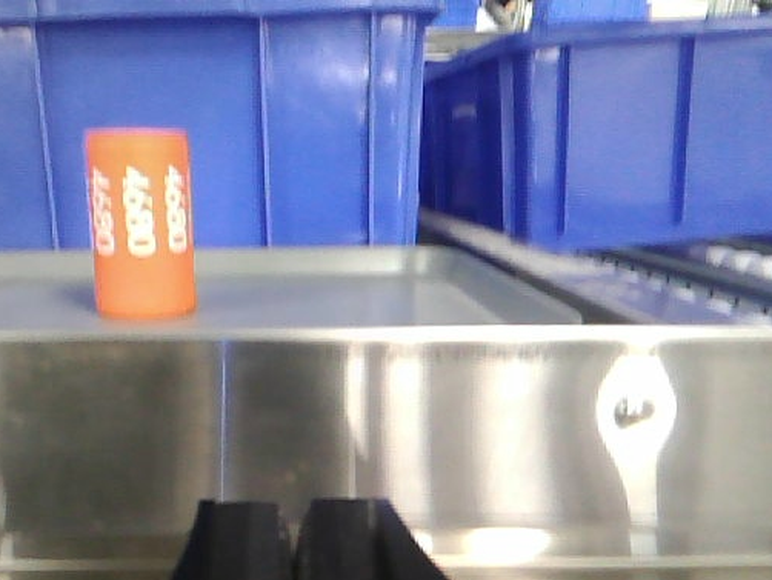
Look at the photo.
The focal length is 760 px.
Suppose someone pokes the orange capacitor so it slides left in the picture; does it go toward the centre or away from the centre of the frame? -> away from the centre
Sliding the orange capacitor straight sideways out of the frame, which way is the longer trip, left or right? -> right
